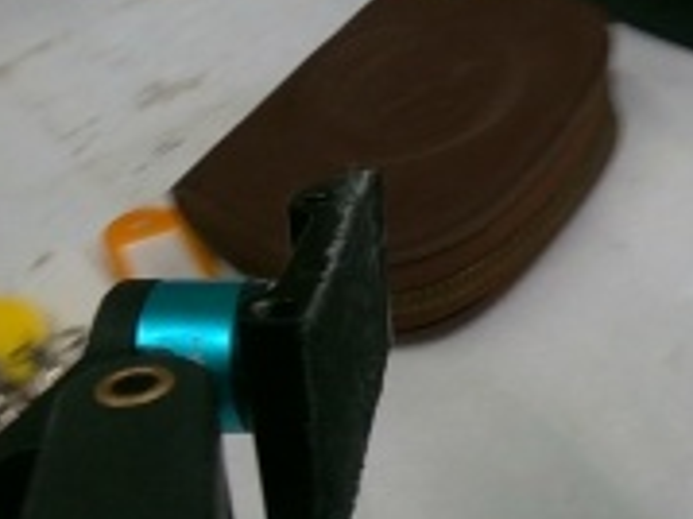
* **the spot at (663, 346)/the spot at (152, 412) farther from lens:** spot at (663, 346)
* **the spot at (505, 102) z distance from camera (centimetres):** 19
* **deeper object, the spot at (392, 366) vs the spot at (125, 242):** spot at (125, 242)
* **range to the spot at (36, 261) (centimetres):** 25
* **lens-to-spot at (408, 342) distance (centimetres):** 19
